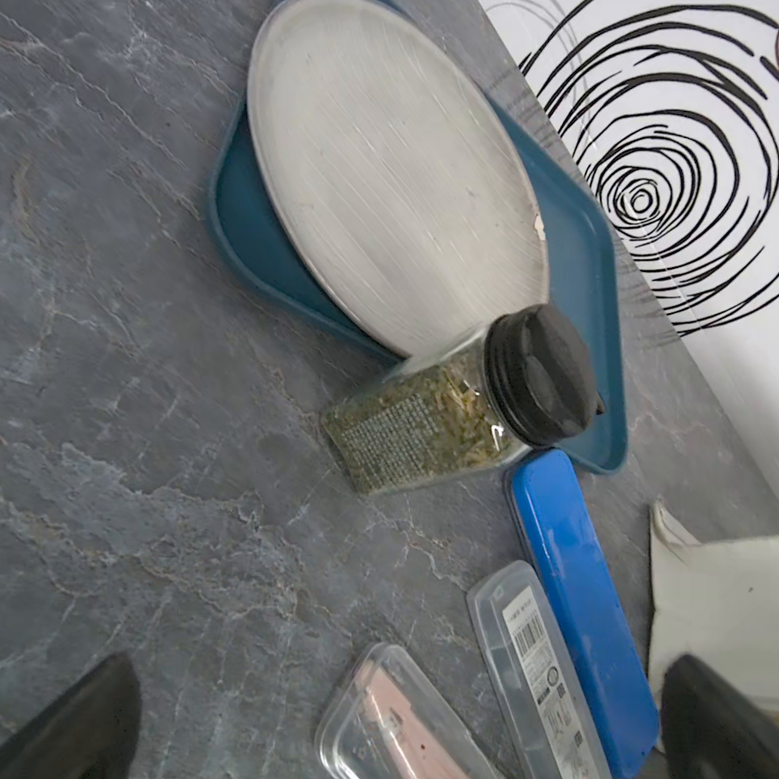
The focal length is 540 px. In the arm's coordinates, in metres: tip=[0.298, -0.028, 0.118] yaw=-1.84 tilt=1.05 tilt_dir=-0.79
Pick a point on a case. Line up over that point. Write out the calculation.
Case: pixel (413, 747)
Spot straight below the gripper: (172, 639)
Error right in the picture ≈ 0.095 m
Error up in the picture ≈ -0.039 m
Picture right, in the arm's axes = (cos(yaw), sin(yaw)) = (cos(-1.84), sin(-1.84)) = (-0.266, -0.964)
Picture up, in the arm's axes = (-sin(yaw), cos(yaw)) = (0.964, -0.266)
Move = error right × picture right + error up × picture up = 0.095 × (-0.266, -0.964) + (-0.039) × (0.964, -0.266) = (-0.063, -0.081) m
Goal = tip + move = (0.298, -0.028) + (-0.063, -0.081) = (0.235, -0.109) m
Distance to move = √((-0.063)² + (-0.081)²) = 0.103 m
Lined up before moving (within 0.02 m)? 0.103 ≥ 0.02, so no
